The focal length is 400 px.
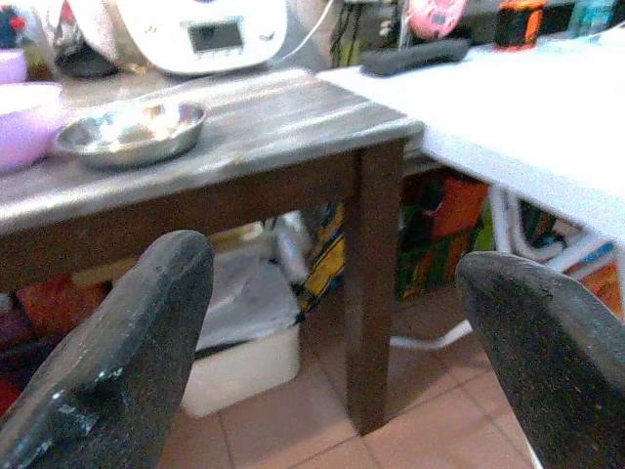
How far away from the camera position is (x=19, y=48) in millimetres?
761

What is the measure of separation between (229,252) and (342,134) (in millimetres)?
631

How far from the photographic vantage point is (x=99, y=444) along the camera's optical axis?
0.056 metres

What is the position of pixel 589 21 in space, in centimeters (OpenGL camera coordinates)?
(58.3, 44.7, -83.8)

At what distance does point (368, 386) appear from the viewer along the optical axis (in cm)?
79.4

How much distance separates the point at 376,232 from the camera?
0.557 metres

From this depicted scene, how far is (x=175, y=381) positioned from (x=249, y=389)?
0.954m

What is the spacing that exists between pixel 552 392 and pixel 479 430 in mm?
965

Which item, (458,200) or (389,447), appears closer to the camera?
(389,447)

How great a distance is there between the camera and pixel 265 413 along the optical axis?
94.2 cm

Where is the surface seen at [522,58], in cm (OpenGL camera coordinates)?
(36.5, 30.4, -69.1)

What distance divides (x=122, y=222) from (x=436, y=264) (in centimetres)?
93.3

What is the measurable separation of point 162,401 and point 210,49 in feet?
2.421

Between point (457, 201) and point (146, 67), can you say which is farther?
point (457, 201)

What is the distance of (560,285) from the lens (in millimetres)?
74

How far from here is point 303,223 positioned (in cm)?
108.6

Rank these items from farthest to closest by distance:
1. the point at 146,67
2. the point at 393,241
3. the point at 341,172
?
the point at 146,67 > the point at 393,241 > the point at 341,172

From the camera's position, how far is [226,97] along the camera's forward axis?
23.82 inches

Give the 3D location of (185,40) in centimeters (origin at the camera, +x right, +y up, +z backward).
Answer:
(-22.5, 33.4, -69.1)

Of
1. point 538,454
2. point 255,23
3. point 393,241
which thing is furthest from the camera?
point 255,23

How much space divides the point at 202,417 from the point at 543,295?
101.9 cm

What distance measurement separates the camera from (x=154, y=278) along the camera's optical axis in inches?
2.89

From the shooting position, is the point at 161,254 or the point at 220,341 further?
the point at 220,341
